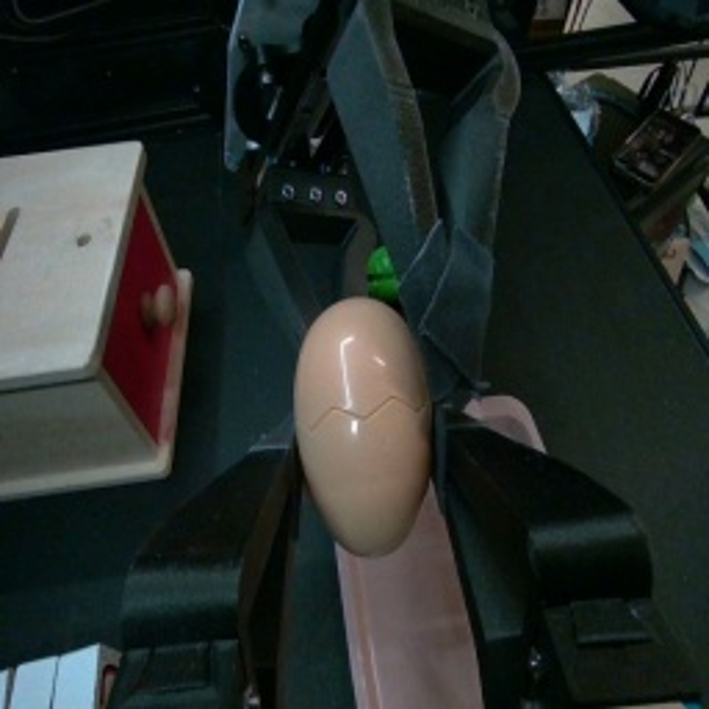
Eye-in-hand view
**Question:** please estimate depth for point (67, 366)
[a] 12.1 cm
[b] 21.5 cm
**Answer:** b

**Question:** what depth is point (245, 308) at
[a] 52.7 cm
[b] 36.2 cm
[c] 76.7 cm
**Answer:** b

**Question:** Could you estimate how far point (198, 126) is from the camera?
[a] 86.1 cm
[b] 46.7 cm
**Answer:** b

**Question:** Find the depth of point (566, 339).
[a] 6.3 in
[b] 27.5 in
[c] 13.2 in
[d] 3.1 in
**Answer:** c

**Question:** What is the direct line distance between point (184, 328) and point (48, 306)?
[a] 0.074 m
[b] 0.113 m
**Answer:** b

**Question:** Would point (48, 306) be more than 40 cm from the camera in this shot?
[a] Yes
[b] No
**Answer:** b

